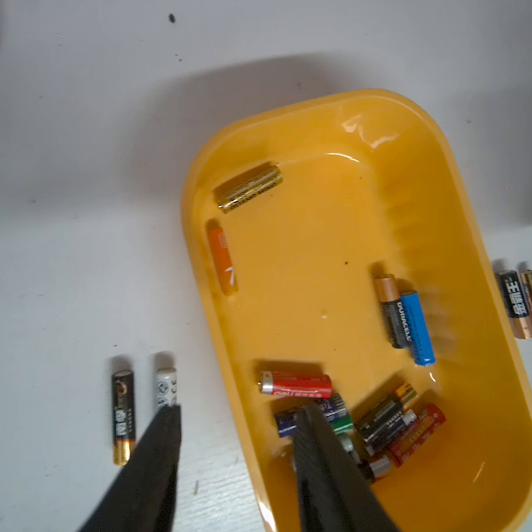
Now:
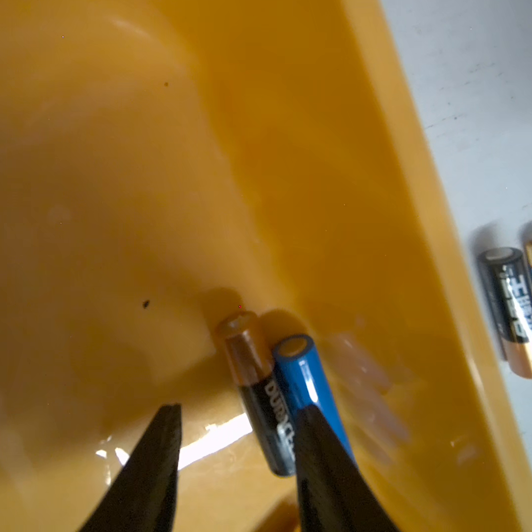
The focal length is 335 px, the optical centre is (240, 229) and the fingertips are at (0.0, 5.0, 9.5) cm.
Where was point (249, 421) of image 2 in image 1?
[382, 318]
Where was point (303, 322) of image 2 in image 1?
[413, 284]
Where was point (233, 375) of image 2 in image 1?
[379, 297]
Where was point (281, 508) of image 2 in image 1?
[394, 377]
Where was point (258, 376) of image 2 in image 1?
[392, 298]
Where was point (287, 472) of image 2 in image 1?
[400, 346]
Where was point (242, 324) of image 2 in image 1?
[385, 276]
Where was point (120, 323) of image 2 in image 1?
[336, 268]
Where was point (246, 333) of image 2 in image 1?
[386, 279]
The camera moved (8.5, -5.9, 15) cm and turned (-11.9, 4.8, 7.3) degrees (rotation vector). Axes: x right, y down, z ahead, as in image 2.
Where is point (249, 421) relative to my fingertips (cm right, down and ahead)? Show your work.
Same point in image 1: (382, 318)
Lens distortion: small
Without the rotation = (382, 318) rotated by (11.9, -4.8, -7.3) degrees = (352, 229)
Shift in y = 229 − 421 = -192 px
Pixels from centre = 229 − 229 = 0 px
Depth = (focal length × move down − pixels from centre × move ahead) / shift = (335 × (-5.9) − 0 × 15) / (-192) = (-1976.5 − 0) / (-192) = -1976.5 / (-192) = 10.3 cm
Right of the camera ≈ 0.3 cm
Down from the camera ≈ 5.5 cm
Offset = (right, down, depth) − fingertips = (0.3, 5.5, 10.3) − (0.0, 5.0, 9.5) = (0.3, 0.5, 0.8) cm
Would the fingertips close on that exact spot? yes
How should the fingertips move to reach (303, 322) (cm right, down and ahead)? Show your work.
Same point in image 1: (413, 284)
Lens distortion: small
Without the rotation = (413, 284) rotated by (11.9, -4.8, -7.3) degrees = (379, 194)
Shift in y = 194 − 322 = -128 px
Pixels from centre = 194 − 229 = -35 px
Depth = (focal length × move down − pixels from centre × move ahead) / shift = (335 × (-5.9) − (-35) × 15) / (-128) = (-1976.5 − (-525)) / (-128) = -1451.5 / (-128) = 11.3 cm
Right of the camera ≈ 2.1 cm
Down from the camera ≈ 3.0 cm
Offset = (right, down, depth) − fingertips = (2.1, 3.0, 11.3) − (0.0, 5.0, 9.5) = (2.1, -2.0, 1.8) cm
Would the fingertips close on that exact spot? no
